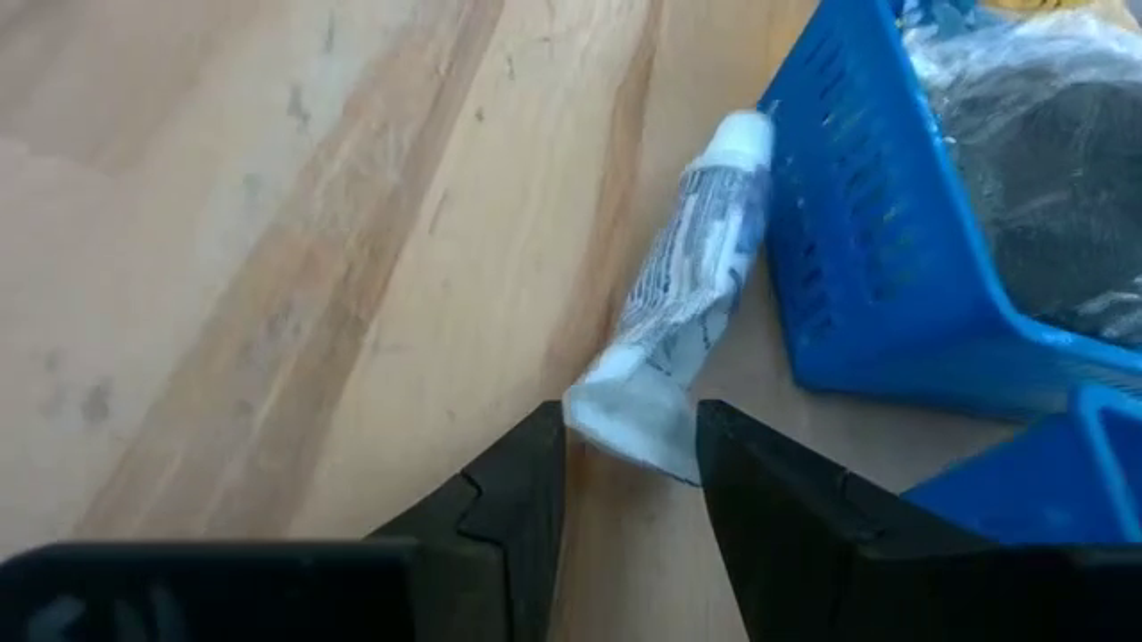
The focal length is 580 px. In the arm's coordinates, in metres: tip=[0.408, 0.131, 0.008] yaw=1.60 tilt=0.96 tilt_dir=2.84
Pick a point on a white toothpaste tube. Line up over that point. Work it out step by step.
White toothpaste tube: pixel (628, 407)
Spot straight below the gripper: (629, 423)
Gap right in the image ≈ -0.001 m
Gap up in the image ≈ 0.001 m
Image right, in the arm's axes = (cos(yaw), sin(yaw)) = (cos(1.60), sin(1.60)) = (-0.029, 1.000)
Image up, in the arm's axes = (-sin(yaw), cos(yaw)) = (-1.000, -0.029)
Move = gap right · image right + gap up · image up = -0.001 · (-0.029, 1.000) + 0.001 · (-1.000, -0.029) = (-0.001, -0.001) m
Target = tip + move = (0.408, 0.131) + (-0.001, -0.001) = (0.407, 0.130) m
Length of the move = √((-0.001)² + (-0.001)²) = 0.001 m
Lined up to begin with (within 0.02 m)? 0.001 < 0.02, so yes
